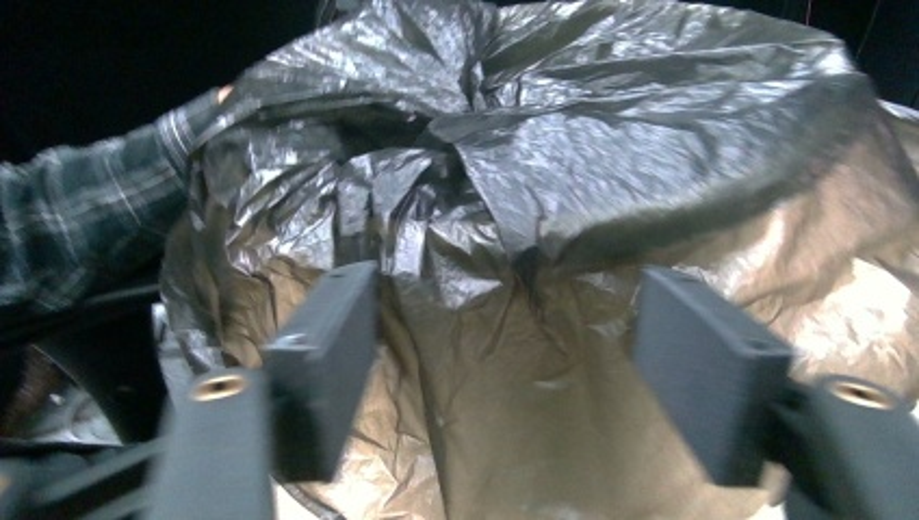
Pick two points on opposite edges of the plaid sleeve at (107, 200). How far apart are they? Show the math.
Actual span ≈ 10.7 cm
Endpoints: (89, 148), (131, 269)
Span in the image = √((131 - 89)² + (269 - 148)²) = 128 px
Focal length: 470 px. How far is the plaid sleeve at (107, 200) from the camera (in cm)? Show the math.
Depth = focal length × actual span / span in the image = 470 × 10.7 / 128 = 39.3 cm
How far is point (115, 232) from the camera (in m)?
0.405
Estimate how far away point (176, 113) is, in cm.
38.2
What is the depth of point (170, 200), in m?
0.395
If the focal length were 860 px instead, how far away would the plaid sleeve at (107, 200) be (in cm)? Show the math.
Depth = focal length × actual span / span in the image = 860 × 10.7 / 128 = 71.9 cm
